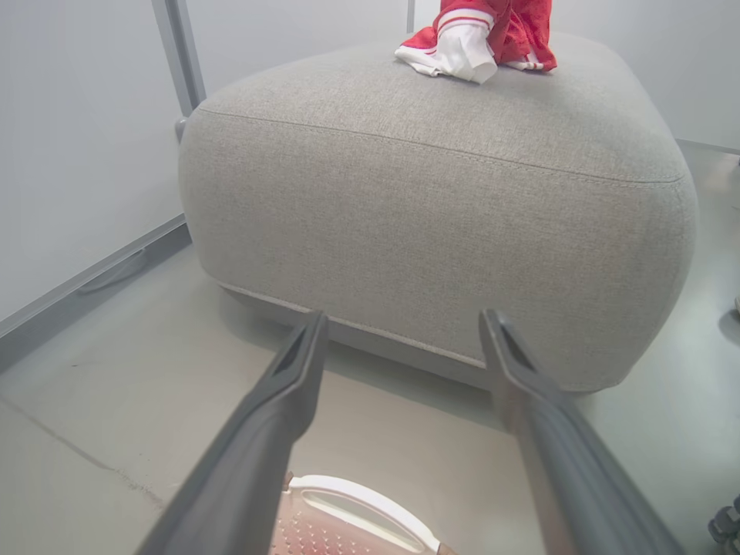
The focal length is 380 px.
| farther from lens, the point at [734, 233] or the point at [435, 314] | The point at [734, 233] |
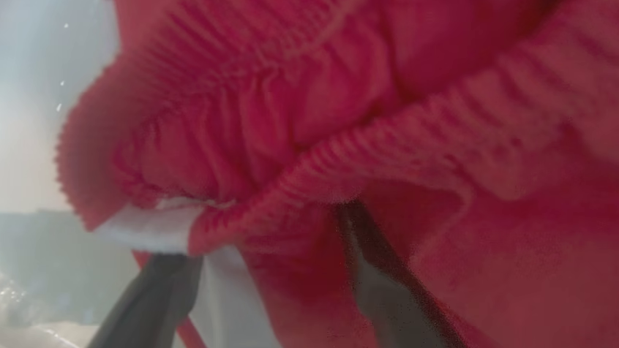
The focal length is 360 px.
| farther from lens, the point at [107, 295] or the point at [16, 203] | The point at [107, 295] |
